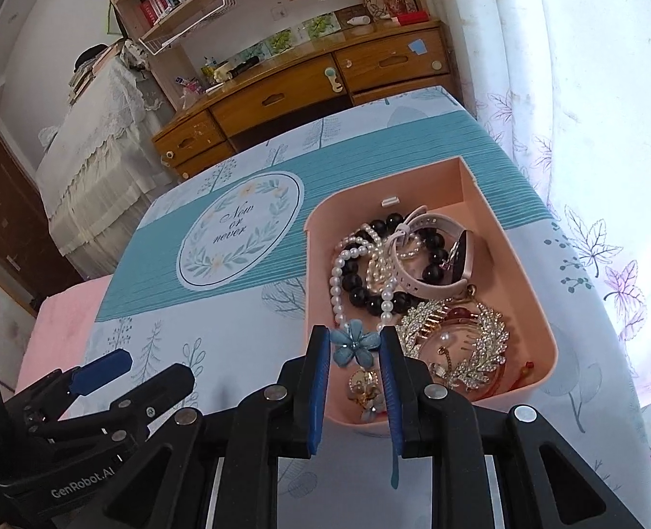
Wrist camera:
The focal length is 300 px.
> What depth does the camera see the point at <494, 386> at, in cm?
~13.6 cm
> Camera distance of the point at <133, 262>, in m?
~0.464 m
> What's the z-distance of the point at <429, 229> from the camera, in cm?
~21.8 cm
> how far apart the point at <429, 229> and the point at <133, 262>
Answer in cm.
~50.1 cm
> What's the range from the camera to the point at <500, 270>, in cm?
~17.4 cm
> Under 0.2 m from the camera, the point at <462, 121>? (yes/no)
no
